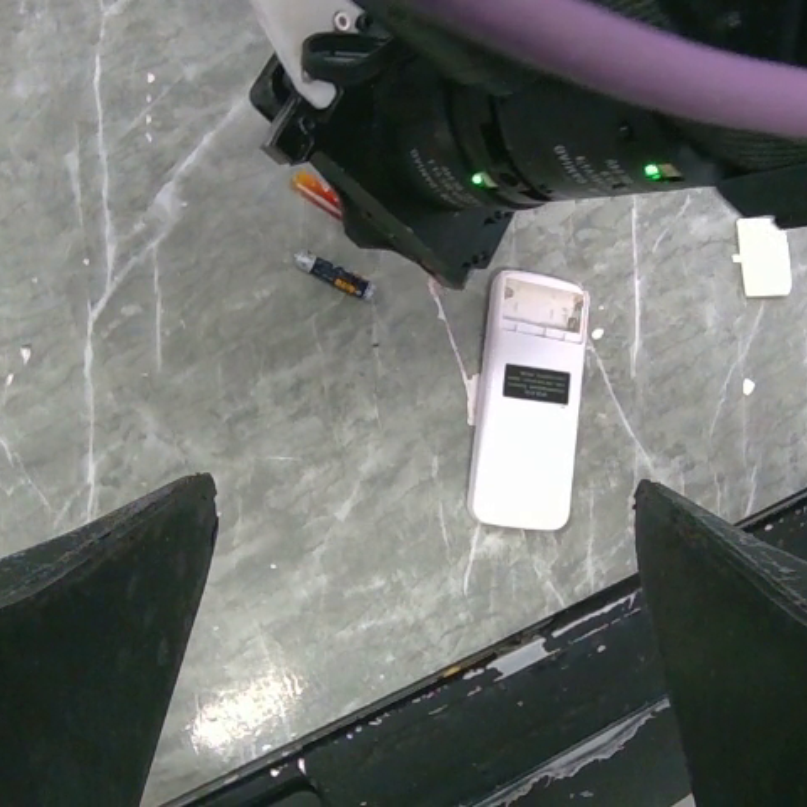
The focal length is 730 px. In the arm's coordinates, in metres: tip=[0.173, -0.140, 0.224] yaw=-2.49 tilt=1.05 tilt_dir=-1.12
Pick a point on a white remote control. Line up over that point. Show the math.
White remote control: pixel (535, 337)
Spot straight below the gripper: (292, 496)
Gap right in the image ~ 0.119 m
Gap up in the image ~ 0.085 m
Image right, in the arm's axes = (cos(yaw), sin(yaw)) = (cos(-2.49), sin(-2.49)) = (-0.795, -0.606)
Image up, in the arm's axes = (-sin(yaw), cos(yaw)) = (0.606, -0.795)
Move = gap right * image right + gap up * image up = 0.119 * (-0.795, -0.606) + 0.085 * (0.606, -0.795) = (-0.043, -0.140) m
New position = tip + move = (0.173, -0.140) + (-0.043, -0.140) = (0.130, -0.280) m
Distance to move = sqrt((-0.043)**2 + (-0.140)**2) = 0.146 m
Already lined up (within 0.02 m)? 0.146 >= 0.02, so no
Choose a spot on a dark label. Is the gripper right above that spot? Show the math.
Dark label: pixel (535, 385)
Spot straight below the gripper: (292, 496)
Gap right in the image ~ 0.119 m
Gap up in the image ~ 0.059 m
Image right, in the arm's axes = (cos(yaw), sin(yaw)) = (cos(-2.49), sin(-2.49)) = (-0.795, -0.606)
Image up, in the arm's axes = (-sin(yaw), cos(yaw)) = (0.606, -0.795)
Move = gap right * image right + gap up * image up = 0.119 * (-0.795, -0.606) + 0.059 * (0.606, -0.795) = (-0.059, -0.119) m
New position = tip + move = (0.173, -0.140) + (-0.059, -0.119) = (0.114, -0.259) m
Distance to move = sqrt((-0.059)**2 + (-0.119)**2) = 0.133 m
Lined up (within 0.02 m)? 0.133 >= 0.02, so no
